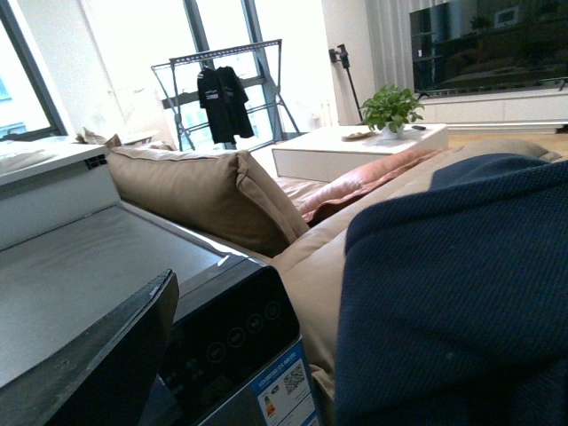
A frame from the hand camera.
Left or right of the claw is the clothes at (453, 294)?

Right

